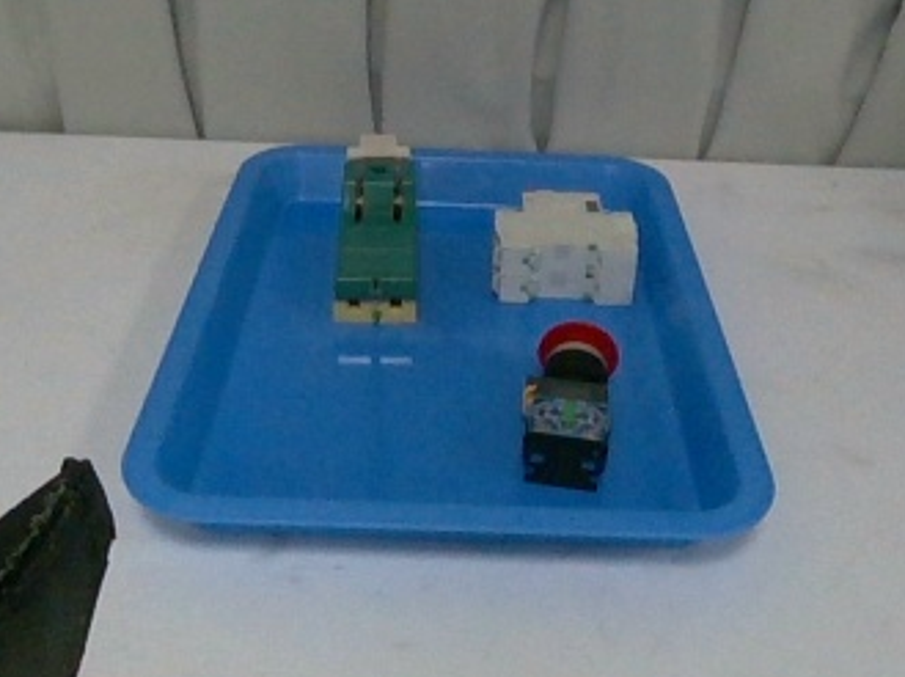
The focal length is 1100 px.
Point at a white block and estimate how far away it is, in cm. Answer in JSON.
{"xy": [562, 249], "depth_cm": 58.7}
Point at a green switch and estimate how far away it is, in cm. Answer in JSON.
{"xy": [378, 235], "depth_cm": 59.6}
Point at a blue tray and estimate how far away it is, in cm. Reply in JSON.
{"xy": [246, 441], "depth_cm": 50.0}
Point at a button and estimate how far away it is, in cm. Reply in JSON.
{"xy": [570, 400], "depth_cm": 47.7}
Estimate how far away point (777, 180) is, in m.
0.749
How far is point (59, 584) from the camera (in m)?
0.089
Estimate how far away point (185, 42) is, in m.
0.737
